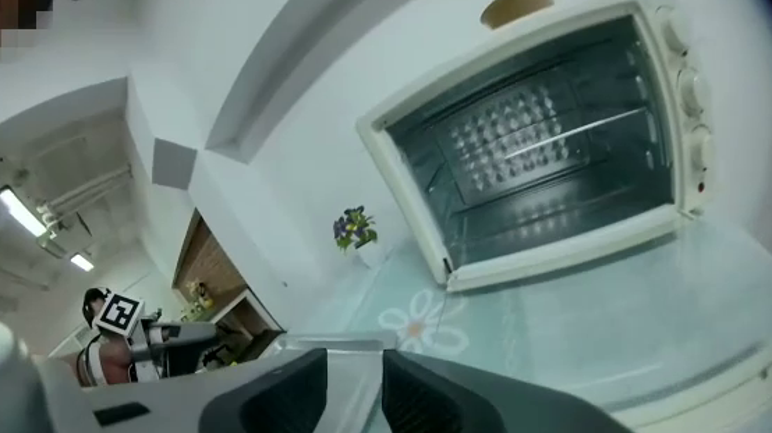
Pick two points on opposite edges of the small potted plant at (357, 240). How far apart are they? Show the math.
Real span ≈ 13.5 cm
Edge pixels: (348, 208), (363, 261)
Span in the image = √((363 − 348)² + (261 − 208)²) = 55 px
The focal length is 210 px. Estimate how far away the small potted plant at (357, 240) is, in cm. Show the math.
Distance from the camera = focal length × real span / span in the image = 210 × 13.5 / 55 = 51.5 cm
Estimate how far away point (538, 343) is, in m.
0.152
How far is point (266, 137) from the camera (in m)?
0.773
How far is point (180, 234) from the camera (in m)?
1.721
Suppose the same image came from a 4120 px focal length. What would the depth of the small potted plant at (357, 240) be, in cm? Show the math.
Distance from the camera = focal length × real span / span in the image = 4120 × 13.5 / 55 = 1011.3 cm
